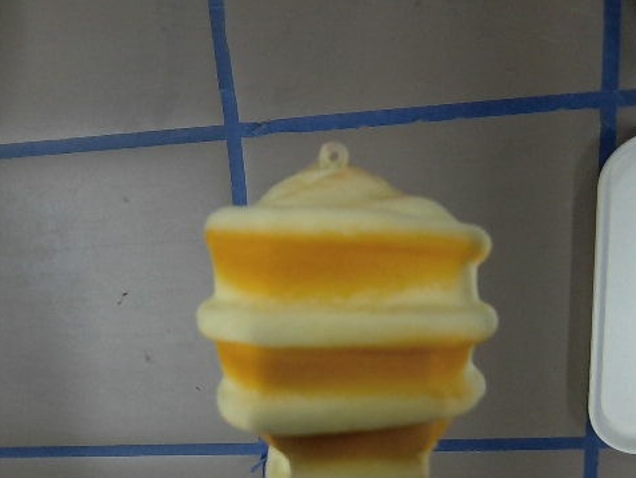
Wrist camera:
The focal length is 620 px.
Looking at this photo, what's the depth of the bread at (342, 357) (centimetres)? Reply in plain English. In camera coordinates, the bread at (342, 357) has a depth of 12 centimetres.
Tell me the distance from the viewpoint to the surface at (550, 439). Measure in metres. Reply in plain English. The depth of the surface at (550, 439) is 0.45 metres.
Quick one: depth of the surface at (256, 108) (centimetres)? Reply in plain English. In this image, the depth of the surface at (256, 108) is roughly 41 centimetres.
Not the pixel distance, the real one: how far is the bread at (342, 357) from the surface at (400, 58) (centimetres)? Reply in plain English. The 3D distance between the bread at (342, 357) and the surface at (400, 58) comes to 31 centimetres.
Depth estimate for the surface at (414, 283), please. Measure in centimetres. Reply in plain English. The surface at (414, 283) appears at a camera distance of 12 centimetres.
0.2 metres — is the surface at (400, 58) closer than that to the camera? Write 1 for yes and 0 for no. 0
